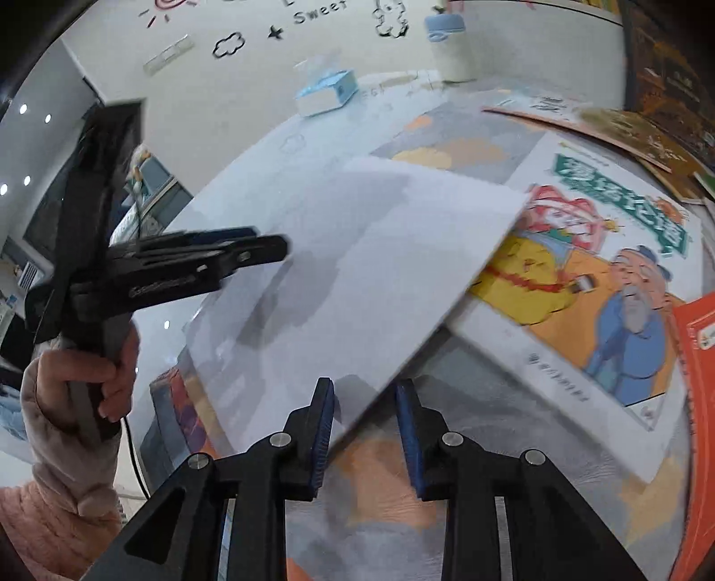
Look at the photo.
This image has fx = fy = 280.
please estimate depth for the spot at pixel (x=348, y=206)
Use a full sentence.
Answer:
The spot at pixel (x=348, y=206) is at a depth of 7.1 inches.
please estimate depth for the spot at pixel (x=361, y=309)
Use a full sentence.
Answer:
The spot at pixel (x=361, y=309) is at a depth of 5.5 inches.
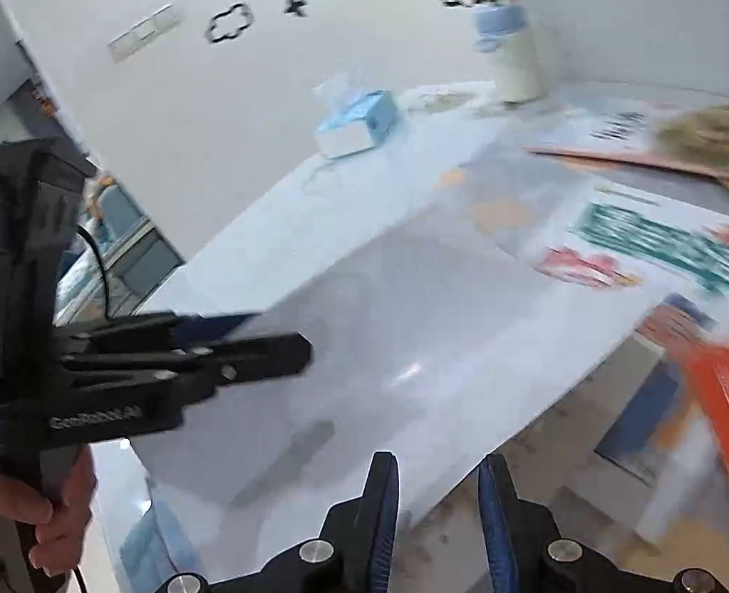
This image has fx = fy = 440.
please estimate depth for the spot at pixel (x=360, y=151)
Use a full sentence.
Answer:
The spot at pixel (x=360, y=151) is at a depth of 24.4 inches.
please estimate depth for the spot at pixel (x=457, y=28)
Use a full sentence.
Answer:
The spot at pixel (x=457, y=28) is at a depth of 69.6 inches.
